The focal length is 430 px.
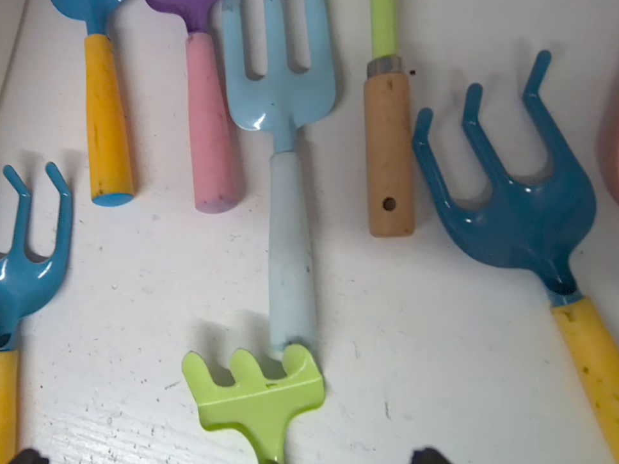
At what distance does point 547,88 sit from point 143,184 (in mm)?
235

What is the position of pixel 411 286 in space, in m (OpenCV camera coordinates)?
(0.052, 0.028, 0.254)

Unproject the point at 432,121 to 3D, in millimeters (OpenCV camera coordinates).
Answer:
(65, -59, 263)

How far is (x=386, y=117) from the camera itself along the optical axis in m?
0.237

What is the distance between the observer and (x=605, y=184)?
25.8 centimetres

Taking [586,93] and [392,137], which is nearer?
[392,137]

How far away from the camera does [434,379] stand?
9.82 inches

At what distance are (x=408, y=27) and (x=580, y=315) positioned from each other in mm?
167

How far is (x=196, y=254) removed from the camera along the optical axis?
25.6 centimetres

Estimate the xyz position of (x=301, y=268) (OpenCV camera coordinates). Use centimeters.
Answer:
(-0.7, 1.8, 23.5)

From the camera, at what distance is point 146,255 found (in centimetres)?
25.5

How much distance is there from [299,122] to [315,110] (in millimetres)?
11

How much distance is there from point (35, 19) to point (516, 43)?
0.305 m

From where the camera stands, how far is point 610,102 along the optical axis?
0.263 metres

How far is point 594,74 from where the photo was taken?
10.41 inches

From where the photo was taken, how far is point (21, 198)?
25.3cm

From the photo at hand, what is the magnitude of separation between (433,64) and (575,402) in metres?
0.180

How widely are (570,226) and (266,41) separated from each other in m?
0.184

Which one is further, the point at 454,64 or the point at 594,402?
the point at 454,64

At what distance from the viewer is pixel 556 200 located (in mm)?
248
